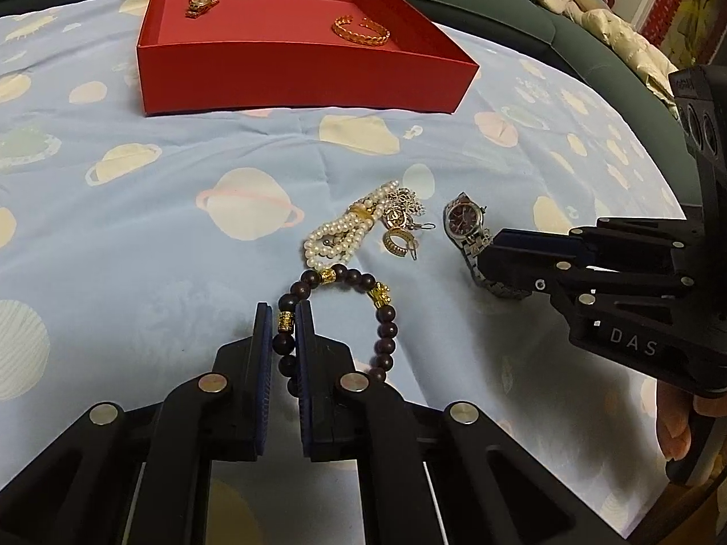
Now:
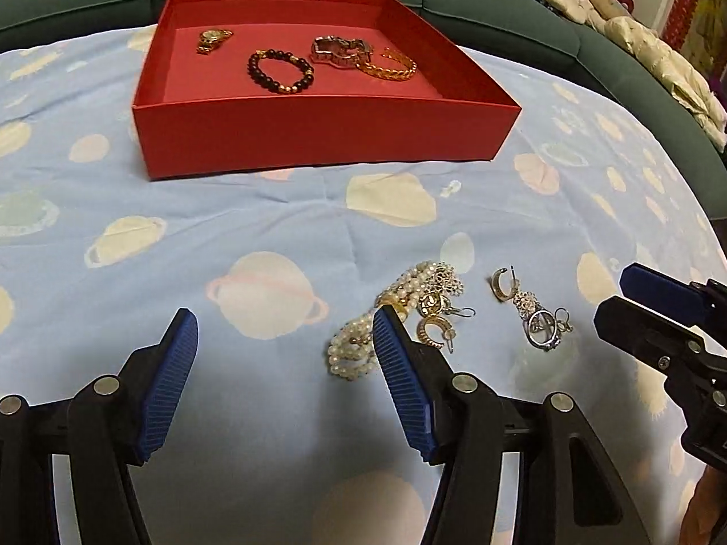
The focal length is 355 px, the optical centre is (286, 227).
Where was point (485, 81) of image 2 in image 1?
[450, 46]
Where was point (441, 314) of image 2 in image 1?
[405, 228]
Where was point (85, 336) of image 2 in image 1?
[84, 241]
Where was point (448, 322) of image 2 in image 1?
[411, 235]
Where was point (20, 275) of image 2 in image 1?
[23, 196]
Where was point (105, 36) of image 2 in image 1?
[98, 2]
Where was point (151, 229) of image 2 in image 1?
[146, 154]
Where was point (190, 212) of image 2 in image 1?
[181, 140]
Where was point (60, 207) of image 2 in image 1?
[62, 139]
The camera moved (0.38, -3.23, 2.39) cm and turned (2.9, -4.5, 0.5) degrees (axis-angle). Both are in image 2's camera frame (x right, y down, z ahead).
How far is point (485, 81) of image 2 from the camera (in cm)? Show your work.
Match in image 1: (450, 46)
Lens distortion: too large to triangulate
Depth: about 21.7 cm
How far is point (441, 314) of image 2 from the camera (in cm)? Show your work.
Match in image 1: (405, 228)
Lens distortion: too large to triangulate
Depth: about 15.3 cm
